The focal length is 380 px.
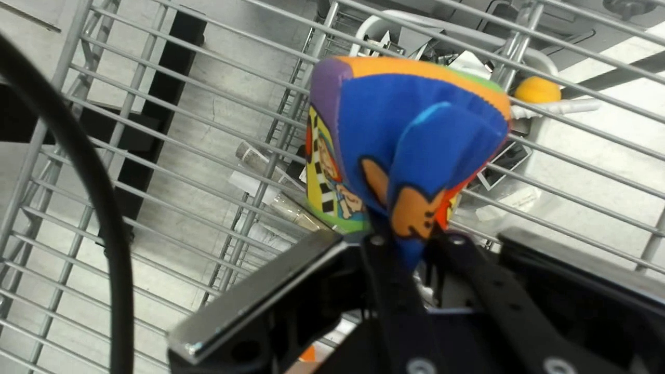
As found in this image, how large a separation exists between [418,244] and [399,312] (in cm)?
4.7

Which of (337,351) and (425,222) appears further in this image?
(425,222)

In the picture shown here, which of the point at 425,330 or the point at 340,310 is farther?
the point at 340,310

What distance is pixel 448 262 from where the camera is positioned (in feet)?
0.383

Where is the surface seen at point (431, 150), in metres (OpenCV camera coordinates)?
(0.031, -0.012, 0.119)

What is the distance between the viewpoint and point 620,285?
10.4cm

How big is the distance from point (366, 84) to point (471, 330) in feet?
0.275

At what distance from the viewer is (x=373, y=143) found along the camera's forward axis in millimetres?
134

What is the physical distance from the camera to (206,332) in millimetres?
82

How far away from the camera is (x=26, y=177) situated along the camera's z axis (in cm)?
25.5

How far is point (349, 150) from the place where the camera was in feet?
0.445

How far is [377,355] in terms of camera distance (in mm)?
80

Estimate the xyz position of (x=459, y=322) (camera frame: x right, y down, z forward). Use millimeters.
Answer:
(30, 32, 91)

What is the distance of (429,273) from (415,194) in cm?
3.3

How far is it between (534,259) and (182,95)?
98.4cm

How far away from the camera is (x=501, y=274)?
10.0 cm

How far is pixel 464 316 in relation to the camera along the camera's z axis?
9.3cm

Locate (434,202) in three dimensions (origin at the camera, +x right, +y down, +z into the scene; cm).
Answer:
(3.2, 0.5, 12.2)

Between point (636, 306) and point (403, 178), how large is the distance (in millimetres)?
68

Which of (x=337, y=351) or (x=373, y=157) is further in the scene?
(x=373, y=157)

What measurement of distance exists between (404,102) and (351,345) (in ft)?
0.272
